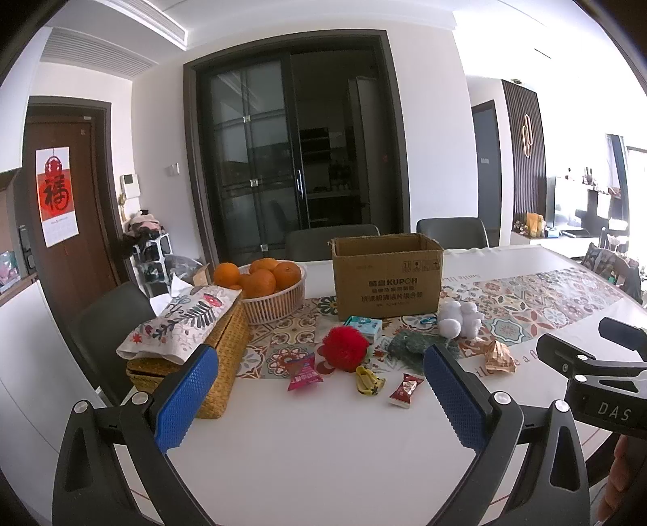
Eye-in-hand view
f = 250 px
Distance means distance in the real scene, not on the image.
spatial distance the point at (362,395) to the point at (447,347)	18.0 centimeters.
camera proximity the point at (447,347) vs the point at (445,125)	The point at (447,347).
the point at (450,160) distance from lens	148.1 centimeters.
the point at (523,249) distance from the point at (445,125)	110.7 centimeters.
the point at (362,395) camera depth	34.4 centimeters.
